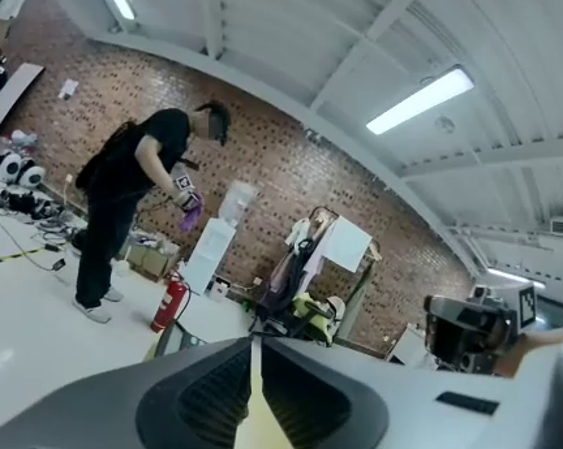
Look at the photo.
From the viewpoint of this photo, the point at x=313, y=339 is 5 ft away.
The straight-line distance between the point at x=383, y=267 and the point at x=243, y=246 is 7 ft.
By my estimate, the point at x=365, y=318 is 9 ft from the camera.
The point at x=312, y=167 sits 8 ft from the camera.
The camera sees the point at x=383, y=267 at a depth of 9 ft.
Between the point at x=243, y=246 and the point at x=387, y=307, the one closer to the camera is the point at x=243, y=246.
